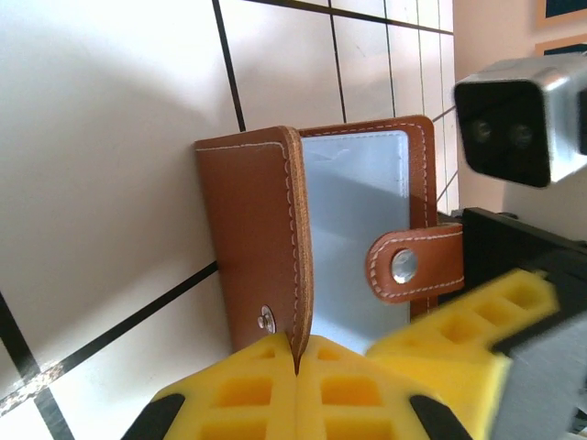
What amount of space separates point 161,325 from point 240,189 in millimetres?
57

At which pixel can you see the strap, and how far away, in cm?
(417,266), 13.4 cm

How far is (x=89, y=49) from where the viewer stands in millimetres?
99

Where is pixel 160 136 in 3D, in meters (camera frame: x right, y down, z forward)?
(-0.043, -0.029, 0.120)

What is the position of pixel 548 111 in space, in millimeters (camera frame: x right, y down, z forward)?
(84, -36, 118)

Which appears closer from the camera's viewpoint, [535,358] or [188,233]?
[535,358]

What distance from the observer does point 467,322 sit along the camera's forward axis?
10.8 cm

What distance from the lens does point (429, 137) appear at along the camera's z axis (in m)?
0.124

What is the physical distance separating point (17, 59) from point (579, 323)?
0.523ft

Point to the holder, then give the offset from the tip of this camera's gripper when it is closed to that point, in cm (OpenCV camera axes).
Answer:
[252,238], offset (-1.3, -2.9, 1.0)

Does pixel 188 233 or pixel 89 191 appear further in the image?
pixel 188 233

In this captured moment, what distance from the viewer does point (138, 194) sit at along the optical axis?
114 mm

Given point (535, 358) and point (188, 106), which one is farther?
point (188, 106)

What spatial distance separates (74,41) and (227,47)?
0.202 ft

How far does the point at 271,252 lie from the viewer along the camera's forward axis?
0.095m

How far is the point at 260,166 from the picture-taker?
9.0 cm

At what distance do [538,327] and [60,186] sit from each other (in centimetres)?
13.4

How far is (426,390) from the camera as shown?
65 millimetres

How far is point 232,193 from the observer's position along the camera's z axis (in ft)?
0.364
